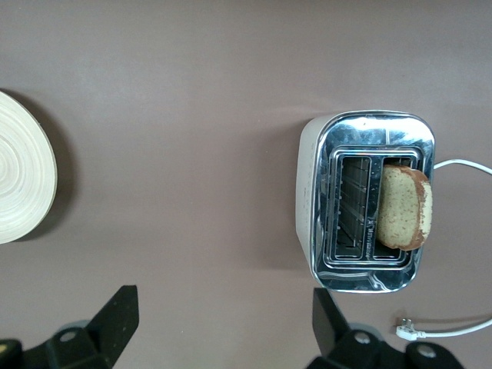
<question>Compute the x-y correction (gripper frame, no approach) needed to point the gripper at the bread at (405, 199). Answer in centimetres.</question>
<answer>20.4 cm to the right, 2.0 cm up</answer>
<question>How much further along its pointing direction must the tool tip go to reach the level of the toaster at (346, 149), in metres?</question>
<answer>0.218 m</answer>
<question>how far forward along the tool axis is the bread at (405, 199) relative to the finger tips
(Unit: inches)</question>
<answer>7.8 in</answer>
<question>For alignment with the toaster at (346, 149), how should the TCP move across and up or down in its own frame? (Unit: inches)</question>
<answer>5.4 in to the right, 3.2 in up</answer>
